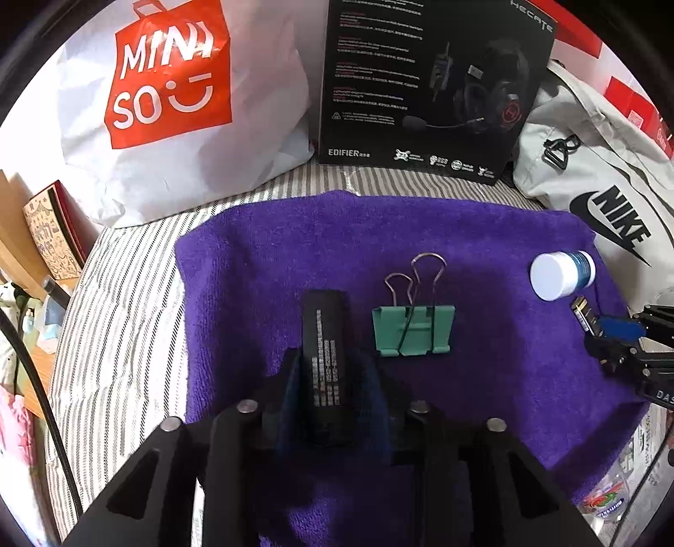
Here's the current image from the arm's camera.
Which is closer: the black bar at x=327, y=337, the spot at x=344, y=118? black bar at x=327, y=337
What is the depth value of the spot at x=451, y=113? I need it in centimeters. Number only. 17.8
Okay, the spot at x=510, y=286 versus the spot at x=269, y=341: which one's closer to the camera? spot at x=269, y=341
How far is the spot at x=258, y=248 from me, looking through this camera? I need it in centimeters. Number only. 13.9
